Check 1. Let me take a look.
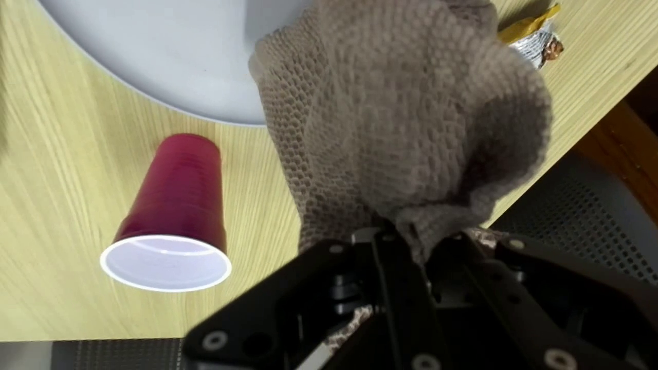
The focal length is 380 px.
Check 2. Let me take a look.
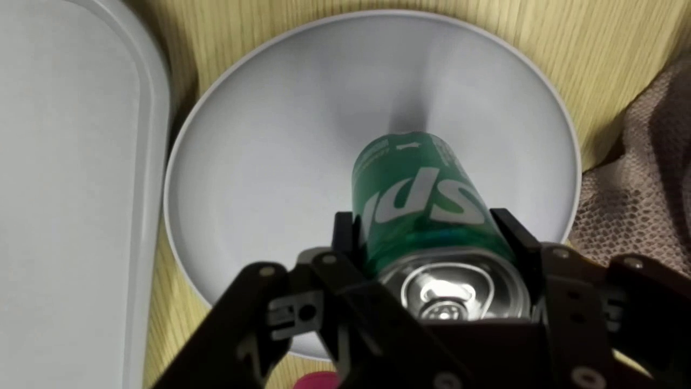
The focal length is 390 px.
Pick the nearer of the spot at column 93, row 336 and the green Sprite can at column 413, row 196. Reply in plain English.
From the camera's viewpoint, the closer of the spot at column 93, row 336 and the green Sprite can at column 413, row 196 is the green Sprite can at column 413, row 196.
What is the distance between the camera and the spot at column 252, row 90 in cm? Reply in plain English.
From the lens, the spot at column 252, row 90 is about 21.7 cm away.
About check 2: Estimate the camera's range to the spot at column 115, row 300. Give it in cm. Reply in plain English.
The camera sees the spot at column 115, row 300 at a depth of 29.0 cm.
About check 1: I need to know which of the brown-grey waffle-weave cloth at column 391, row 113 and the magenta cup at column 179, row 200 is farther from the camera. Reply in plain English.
Seen from the camera, of the brown-grey waffle-weave cloth at column 391, row 113 and the magenta cup at column 179, row 200 the further one is the magenta cup.
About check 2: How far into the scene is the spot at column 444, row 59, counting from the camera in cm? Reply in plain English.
The distance between the lens and the spot at column 444, row 59 is 21.8 cm.
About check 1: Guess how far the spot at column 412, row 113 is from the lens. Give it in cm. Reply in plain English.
Measured from the camera, the spot at column 412, row 113 is 13.0 cm away.
